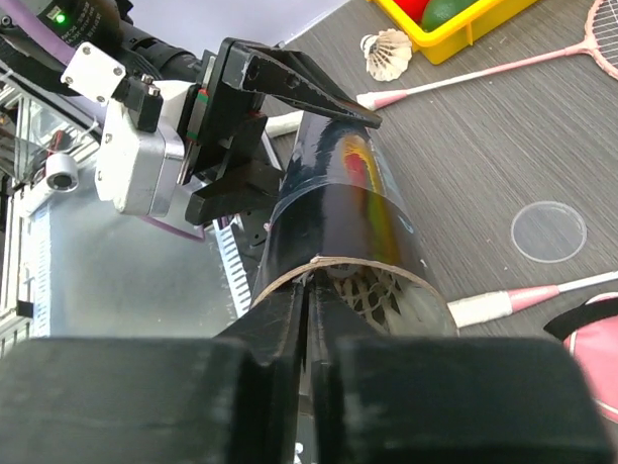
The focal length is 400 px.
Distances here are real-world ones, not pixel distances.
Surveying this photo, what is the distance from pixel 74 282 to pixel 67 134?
371 mm

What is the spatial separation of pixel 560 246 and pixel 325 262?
1.189 ft

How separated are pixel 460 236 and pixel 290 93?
276mm

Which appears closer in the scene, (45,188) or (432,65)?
(432,65)

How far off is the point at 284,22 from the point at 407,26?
304 millimetres

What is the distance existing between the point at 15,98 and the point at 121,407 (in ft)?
4.328

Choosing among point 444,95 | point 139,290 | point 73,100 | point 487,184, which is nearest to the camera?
point 487,184

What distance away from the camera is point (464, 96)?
493 millimetres

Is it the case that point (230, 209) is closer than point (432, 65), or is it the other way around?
point (230, 209)

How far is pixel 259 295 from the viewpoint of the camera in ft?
0.367

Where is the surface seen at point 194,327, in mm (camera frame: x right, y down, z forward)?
(-154, 127, 531)

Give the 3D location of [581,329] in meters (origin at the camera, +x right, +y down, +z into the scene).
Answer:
(0.232, 0.082, 0.331)

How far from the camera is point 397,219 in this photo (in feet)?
0.501

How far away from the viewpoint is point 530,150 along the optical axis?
433 millimetres

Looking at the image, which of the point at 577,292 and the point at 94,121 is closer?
the point at 577,292

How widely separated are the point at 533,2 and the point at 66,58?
22.21 inches

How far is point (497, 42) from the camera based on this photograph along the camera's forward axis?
19.75 inches

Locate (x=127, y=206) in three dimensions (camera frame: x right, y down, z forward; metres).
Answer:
(-0.085, -0.012, 0.185)

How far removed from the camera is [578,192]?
39.7 centimetres

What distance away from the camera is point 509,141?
1.467 ft

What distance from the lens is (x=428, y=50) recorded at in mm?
506

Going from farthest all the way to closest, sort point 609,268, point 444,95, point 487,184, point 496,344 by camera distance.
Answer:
point 444,95 → point 487,184 → point 609,268 → point 496,344

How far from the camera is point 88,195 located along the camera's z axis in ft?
2.442
